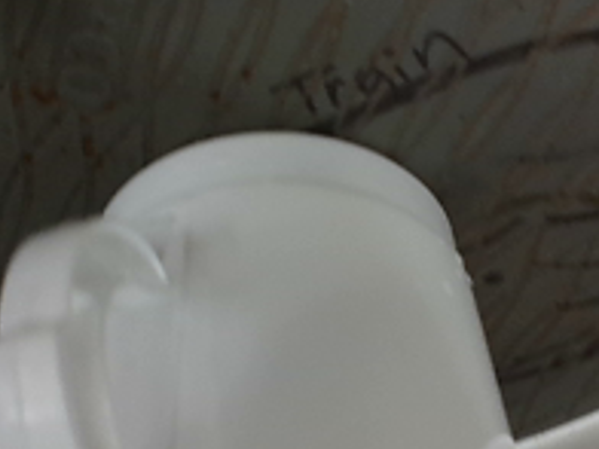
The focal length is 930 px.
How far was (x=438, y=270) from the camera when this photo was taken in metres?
0.136

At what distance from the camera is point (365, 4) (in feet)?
0.417

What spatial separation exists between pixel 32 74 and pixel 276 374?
0.186 feet

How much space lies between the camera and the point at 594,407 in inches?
7.80

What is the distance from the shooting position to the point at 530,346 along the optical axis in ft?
0.600

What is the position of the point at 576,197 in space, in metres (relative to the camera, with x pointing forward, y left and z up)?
(0.154, -0.045, 0.004)

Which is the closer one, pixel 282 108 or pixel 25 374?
pixel 25 374

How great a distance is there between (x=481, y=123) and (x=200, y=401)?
6.3 cm

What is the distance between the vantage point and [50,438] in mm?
79

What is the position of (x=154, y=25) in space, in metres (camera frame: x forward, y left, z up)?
(0.128, 0.020, 0.027)

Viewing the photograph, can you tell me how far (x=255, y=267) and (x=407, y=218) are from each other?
0.094ft

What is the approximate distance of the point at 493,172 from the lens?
0.491 ft

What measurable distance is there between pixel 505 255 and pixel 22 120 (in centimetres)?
8.4

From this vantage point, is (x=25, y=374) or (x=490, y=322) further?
(x=490, y=322)

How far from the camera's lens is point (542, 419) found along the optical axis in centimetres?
20.1

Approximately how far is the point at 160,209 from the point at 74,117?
0.020 m

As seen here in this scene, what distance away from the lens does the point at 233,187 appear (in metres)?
0.134

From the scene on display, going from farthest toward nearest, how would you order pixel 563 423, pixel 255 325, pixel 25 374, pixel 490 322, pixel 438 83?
1. pixel 563 423
2. pixel 490 322
3. pixel 438 83
4. pixel 255 325
5. pixel 25 374

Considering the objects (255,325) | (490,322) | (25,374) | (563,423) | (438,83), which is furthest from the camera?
(563,423)

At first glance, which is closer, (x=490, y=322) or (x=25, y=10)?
(x=25, y=10)

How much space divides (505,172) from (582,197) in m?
0.015

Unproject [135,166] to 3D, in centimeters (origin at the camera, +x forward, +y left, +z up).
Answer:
(14.6, 2.6, 0.9)

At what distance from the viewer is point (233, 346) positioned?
114mm
